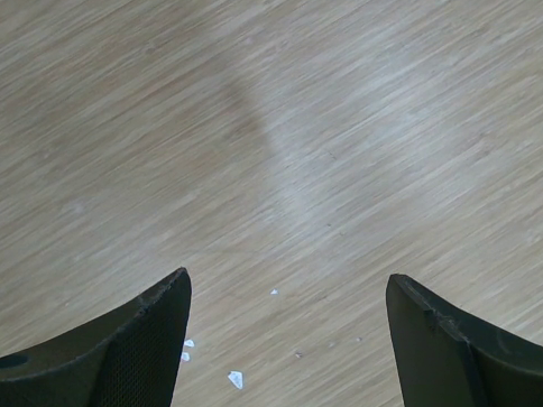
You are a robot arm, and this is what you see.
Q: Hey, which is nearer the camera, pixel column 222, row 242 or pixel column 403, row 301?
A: Pixel column 403, row 301.
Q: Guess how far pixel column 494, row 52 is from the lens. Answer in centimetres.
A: Approx. 27.1 cm.
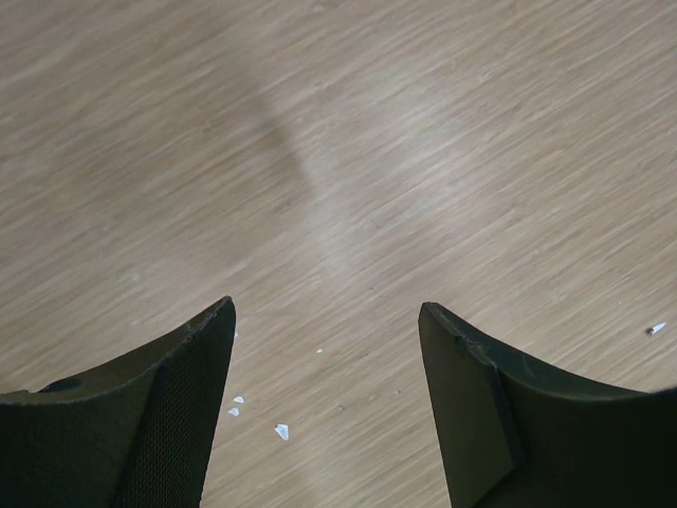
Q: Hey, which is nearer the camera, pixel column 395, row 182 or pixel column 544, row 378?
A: Pixel column 544, row 378.
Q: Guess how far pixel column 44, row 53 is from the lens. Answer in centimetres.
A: Approx. 20.1 cm.
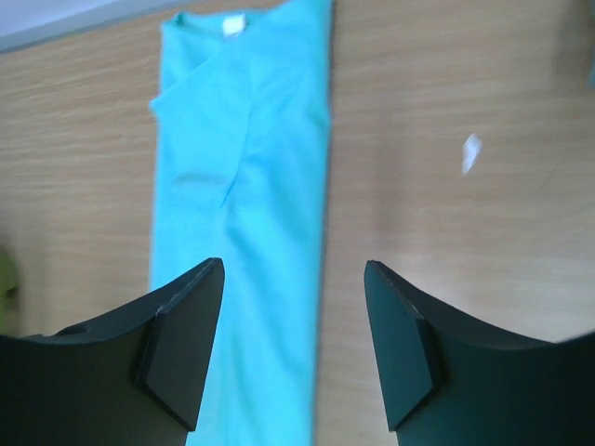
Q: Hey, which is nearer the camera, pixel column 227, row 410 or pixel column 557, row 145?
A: Pixel column 557, row 145.
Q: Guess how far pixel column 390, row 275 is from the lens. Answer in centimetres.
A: Approx. 12.2 cm.
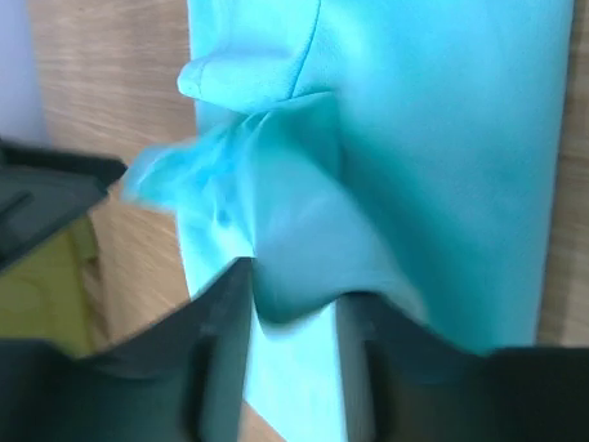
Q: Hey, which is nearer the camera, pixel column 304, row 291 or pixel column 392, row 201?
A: Pixel column 304, row 291.
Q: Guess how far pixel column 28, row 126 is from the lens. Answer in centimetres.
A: Approx. 72.5 cm.
